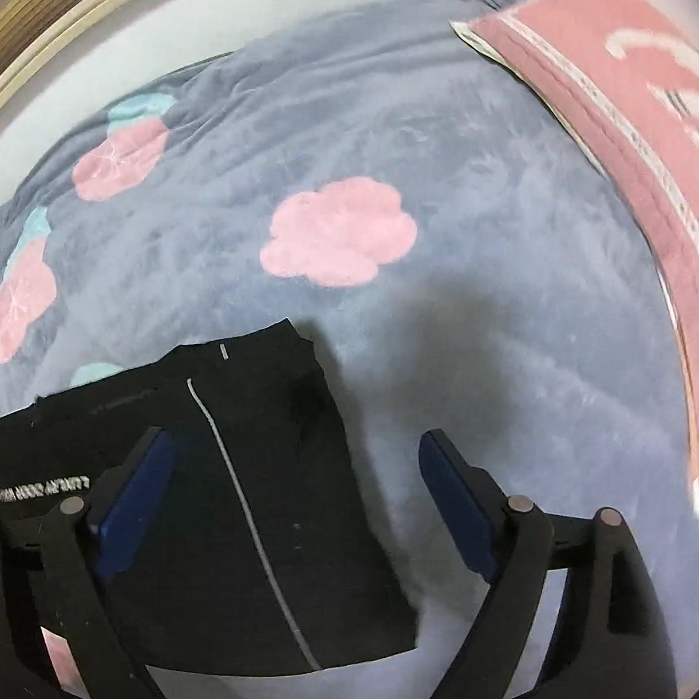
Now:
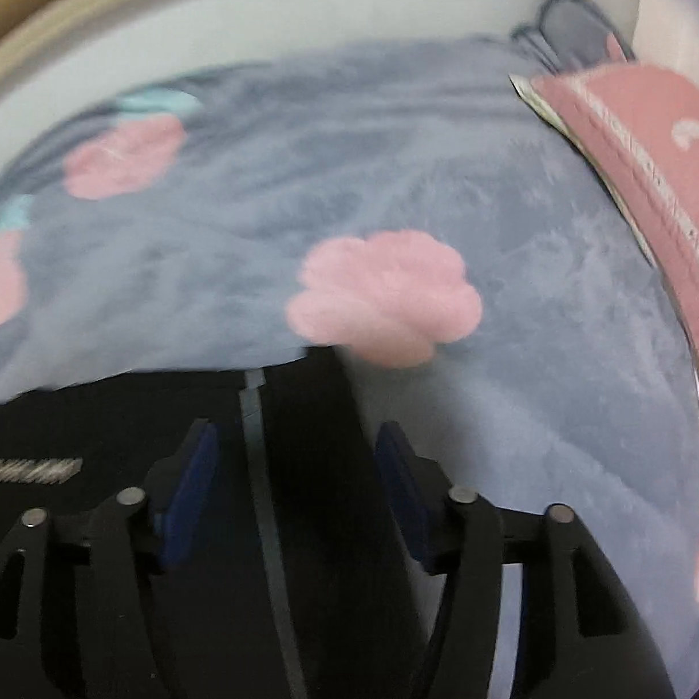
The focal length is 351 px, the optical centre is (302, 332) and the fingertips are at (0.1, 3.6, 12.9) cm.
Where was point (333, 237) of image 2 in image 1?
[293, 194]
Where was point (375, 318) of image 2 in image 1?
[328, 251]
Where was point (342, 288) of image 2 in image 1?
[300, 233]
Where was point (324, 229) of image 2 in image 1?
[286, 189]
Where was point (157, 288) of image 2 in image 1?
[161, 259]
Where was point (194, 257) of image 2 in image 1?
[187, 230]
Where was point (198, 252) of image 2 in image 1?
[190, 225]
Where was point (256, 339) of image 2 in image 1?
[238, 280]
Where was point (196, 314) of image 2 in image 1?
[192, 271]
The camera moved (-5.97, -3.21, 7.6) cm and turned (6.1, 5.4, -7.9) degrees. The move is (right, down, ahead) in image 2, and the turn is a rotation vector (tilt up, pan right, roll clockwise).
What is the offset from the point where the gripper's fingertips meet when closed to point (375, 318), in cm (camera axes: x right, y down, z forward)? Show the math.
In image 1: (328, 251)
Lens distortion: small
Without the rotation = (328, 251) rotated by (-6.1, -5.4, 7.9) degrees = (303, 292)
Parallax in x = 303 − 375 = -72 px
Pixels from centre = 303 − 302 = 1 px
Depth = (focal length × move right − pixels from centre × move ahead) / parallax = (351 × (-5.97) − 1 × 7.6) / (-72) = (-2095.47 − 7.6) / (-72) = -2103.07 / (-72) = 29.2 cm
Right of the camera ≈ 6.3 cm
Down from the camera ≈ -1.2 cm
Offset = (right, down, depth) − fingertips = (6.3, -1.2, 29.2) − (0.1, 3.6, 12.9) = (6.2, -4.8, 16.3) cm
Would closing now pinch that exact spot? no
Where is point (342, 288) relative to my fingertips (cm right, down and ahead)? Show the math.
In image 1: (300, 233)
Lens distortion: small
Without the rotation = (300, 233) rotated by (-6.1, -5.4, 7.9) degrees = (278, 270)
Parallax in x = 278 − 342 = -64 px
Pixels from centre = 278 − 302 = -24 px
Depth = (focal length × move right − pixels from centre × move ahead) / parallax = (351 × (-5.97) − (-24) × 7.6) / (-64) = (-2095.47 − (-182.4)) / (-64) = -1913.07 / (-64) = 29.9 cm
Right of the camera = (x − centre x) × depth / focal length = (342 − 302) × 29.9 / 351 = 3.4 cm
Down from the camera = (y − centre y) × depth / focal length = (288 − 332) × 29.9 / 351 = -3.7 cm
Offset = (right, down, depth) − fingertips = (3.4, -3.7, 29.9) − (0.1, 3.6, 12.9) = (3.3, -7.3, 17.0) cm
Would closing now pinch that exact spot? no
